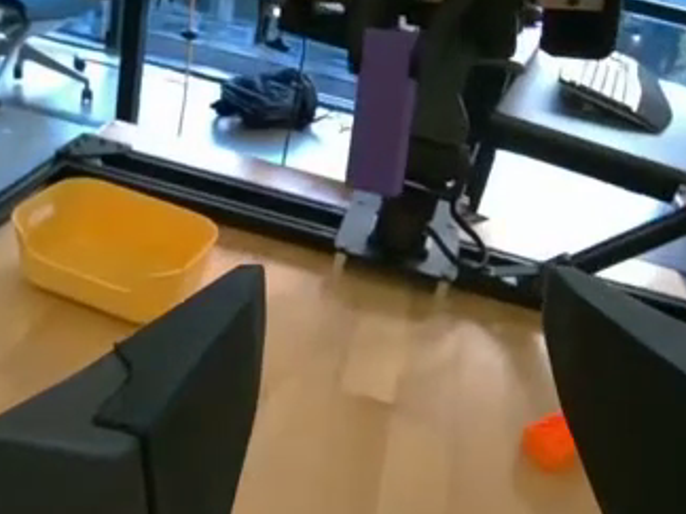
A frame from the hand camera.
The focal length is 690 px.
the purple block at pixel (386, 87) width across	3.2 cm
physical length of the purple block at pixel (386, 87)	9.3 cm
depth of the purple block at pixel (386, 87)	39.5 cm
